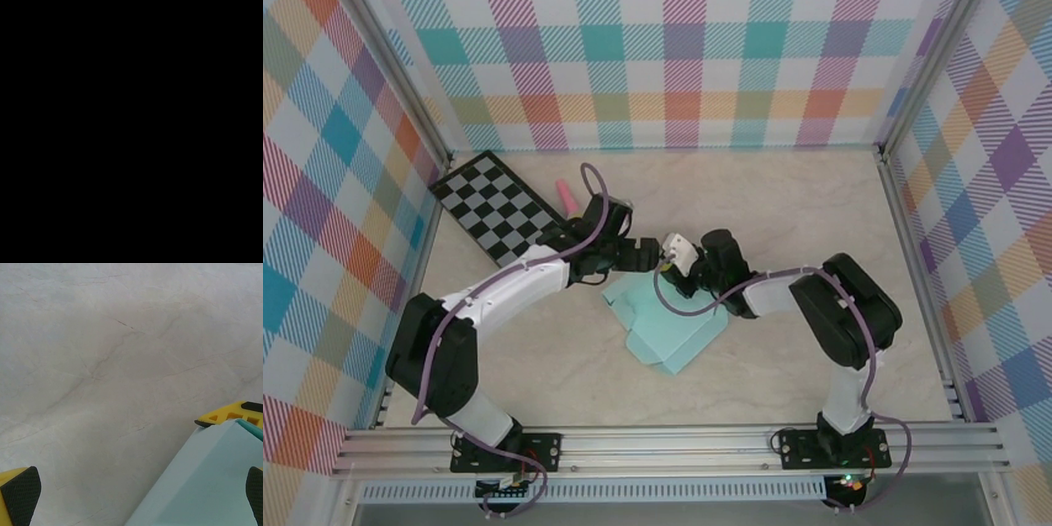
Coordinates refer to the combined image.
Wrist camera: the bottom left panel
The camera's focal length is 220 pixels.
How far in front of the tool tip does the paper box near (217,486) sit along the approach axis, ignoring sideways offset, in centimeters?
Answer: 1.7 centimeters.
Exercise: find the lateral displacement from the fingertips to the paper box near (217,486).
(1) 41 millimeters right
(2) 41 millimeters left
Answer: (1) 41 millimeters right
